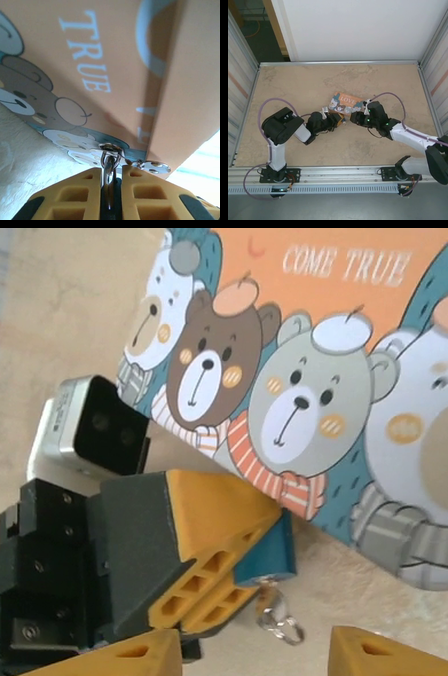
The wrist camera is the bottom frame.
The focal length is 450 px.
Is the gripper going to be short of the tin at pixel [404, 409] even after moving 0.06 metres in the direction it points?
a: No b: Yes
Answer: a
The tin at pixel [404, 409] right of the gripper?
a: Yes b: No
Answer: a
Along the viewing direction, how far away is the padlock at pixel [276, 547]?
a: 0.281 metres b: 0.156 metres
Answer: b
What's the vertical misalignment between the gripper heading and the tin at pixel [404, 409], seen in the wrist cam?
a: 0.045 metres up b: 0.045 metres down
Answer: a
